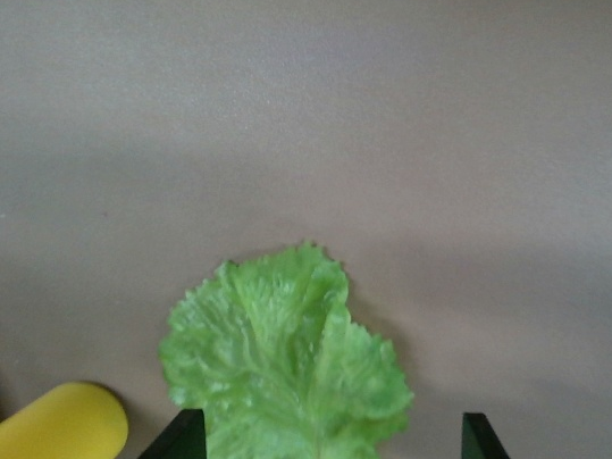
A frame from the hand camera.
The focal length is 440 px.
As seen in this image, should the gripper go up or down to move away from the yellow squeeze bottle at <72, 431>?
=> Up
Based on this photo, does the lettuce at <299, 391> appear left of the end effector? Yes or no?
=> Yes
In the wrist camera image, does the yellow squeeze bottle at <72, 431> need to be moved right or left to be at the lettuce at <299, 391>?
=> Right
